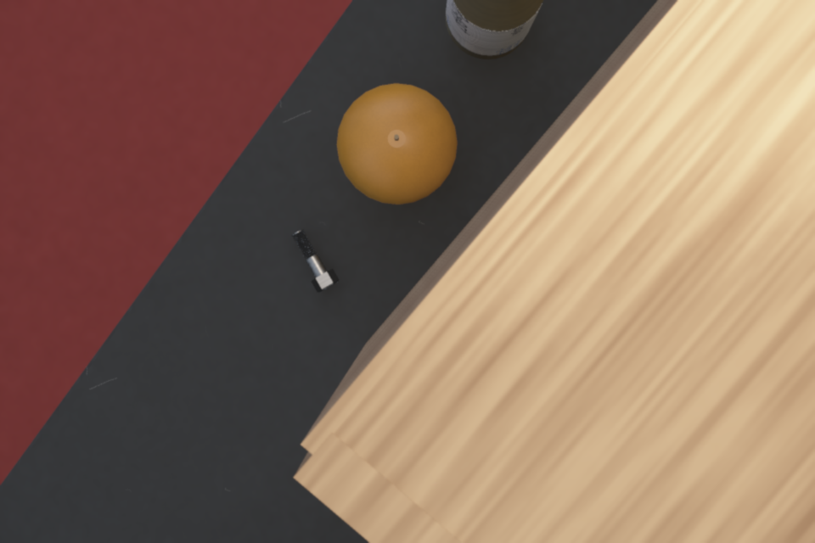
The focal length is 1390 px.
camera-to-bolt at 315,264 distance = 78.7 cm
estimated depth of the spot at pixel 43,51 = 166.3 cm
depth reading for the spot at pixel 246,127 = 166.3 cm
measured depth of the spot at pixel 15,19 = 166.3 cm
the spot at pixel 692,277 observed depth = 30.7 cm
the spot at pixel 429,445 camera range = 30.7 cm
camera-to-spot at pixel 418,143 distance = 73.8 cm
the spot at pixel 514,21 distance to camera = 69.0 cm
